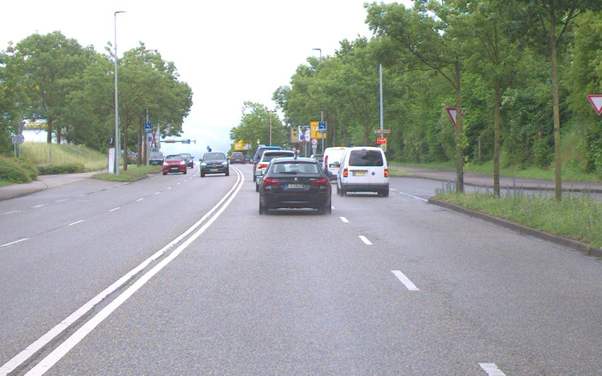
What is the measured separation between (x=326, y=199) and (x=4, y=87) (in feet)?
81.8

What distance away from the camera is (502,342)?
12505 mm

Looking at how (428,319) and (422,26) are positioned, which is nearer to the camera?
(428,319)

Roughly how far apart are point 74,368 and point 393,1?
37873 millimetres

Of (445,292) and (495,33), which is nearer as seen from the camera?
(445,292)

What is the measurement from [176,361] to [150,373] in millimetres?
664

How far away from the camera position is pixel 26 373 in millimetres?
10813

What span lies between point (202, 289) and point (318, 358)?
5672mm

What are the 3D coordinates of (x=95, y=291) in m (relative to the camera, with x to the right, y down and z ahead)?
(-2.22, 1.11, 16.90)

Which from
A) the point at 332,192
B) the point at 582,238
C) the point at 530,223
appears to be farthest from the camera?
the point at 332,192

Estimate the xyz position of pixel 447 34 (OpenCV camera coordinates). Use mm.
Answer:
(4419, -4596, 47099)

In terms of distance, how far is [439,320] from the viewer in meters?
14.3

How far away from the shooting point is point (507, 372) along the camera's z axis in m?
10.9

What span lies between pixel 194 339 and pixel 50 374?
7.28 ft

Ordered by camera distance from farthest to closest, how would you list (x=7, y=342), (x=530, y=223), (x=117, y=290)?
(x=530, y=223), (x=117, y=290), (x=7, y=342)

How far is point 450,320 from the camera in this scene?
14.4 m

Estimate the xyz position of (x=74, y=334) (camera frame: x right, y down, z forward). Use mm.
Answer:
(-1897, 1217, 13065)

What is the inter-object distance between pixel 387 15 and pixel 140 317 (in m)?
34.3

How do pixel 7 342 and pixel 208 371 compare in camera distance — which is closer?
pixel 208 371

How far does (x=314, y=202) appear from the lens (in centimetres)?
3864

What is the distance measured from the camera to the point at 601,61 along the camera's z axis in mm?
64160

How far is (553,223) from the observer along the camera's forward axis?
2977cm

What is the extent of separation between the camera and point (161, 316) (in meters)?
14.3
